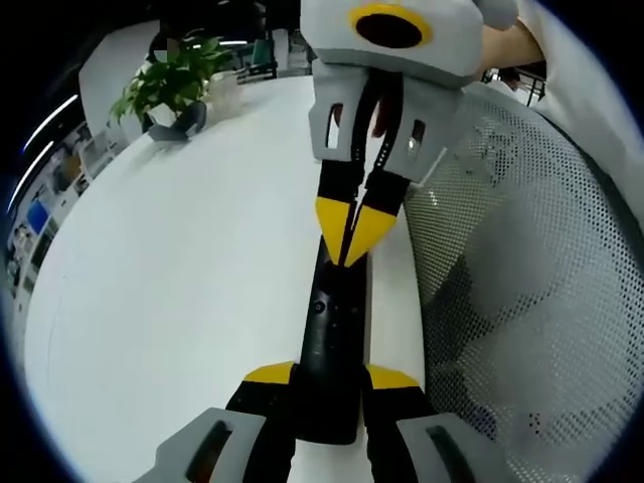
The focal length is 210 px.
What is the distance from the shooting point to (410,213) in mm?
211

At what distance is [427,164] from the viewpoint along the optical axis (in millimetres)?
107

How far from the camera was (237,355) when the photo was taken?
0.130 metres

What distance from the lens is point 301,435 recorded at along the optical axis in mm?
88

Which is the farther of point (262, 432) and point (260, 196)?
point (260, 196)

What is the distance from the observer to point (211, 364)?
0.407 ft

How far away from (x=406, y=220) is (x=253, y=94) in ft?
2.986

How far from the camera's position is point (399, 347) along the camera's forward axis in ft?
0.443

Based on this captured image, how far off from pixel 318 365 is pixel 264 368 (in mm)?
31

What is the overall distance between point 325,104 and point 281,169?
17.3 cm

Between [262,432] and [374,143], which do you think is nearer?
[262,432]

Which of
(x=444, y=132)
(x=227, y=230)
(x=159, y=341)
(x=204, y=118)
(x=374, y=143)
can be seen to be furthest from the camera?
(x=204, y=118)

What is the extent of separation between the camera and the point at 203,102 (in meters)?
0.364

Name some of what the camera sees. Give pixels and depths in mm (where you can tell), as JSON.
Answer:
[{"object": "potted plant", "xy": [171, 86]}, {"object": "white tabletop", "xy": [181, 282], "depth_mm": 162}, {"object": "black remote control", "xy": [332, 347], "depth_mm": 125}]

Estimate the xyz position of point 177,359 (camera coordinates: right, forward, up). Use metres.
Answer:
(-0.124, 0.122, -0.081)

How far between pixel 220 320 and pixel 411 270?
160 mm

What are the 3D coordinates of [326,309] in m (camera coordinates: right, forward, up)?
(-0.004, 0.144, -0.035)

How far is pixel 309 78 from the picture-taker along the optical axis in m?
0.862
